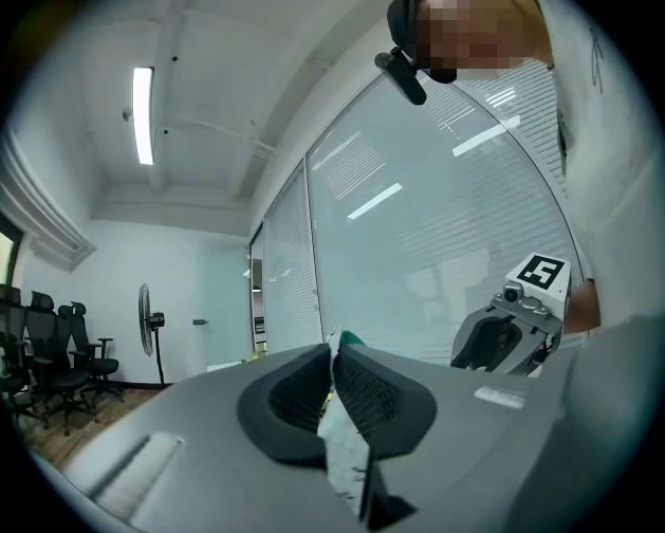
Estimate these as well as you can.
Between the spot at column 204, row 255 and the spot at column 339, row 305, the nearer to the camera turns out to be the spot at column 339, row 305.
Between the spot at column 478, row 218 and the spot at column 276, row 146, the nearer to the camera turns out to be the spot at column 478, row 218.
Between the spot at column 211, row 293 and the spot at column 376, row 268, the nearer to the camera turns out to be the spot at column 376, row 268.
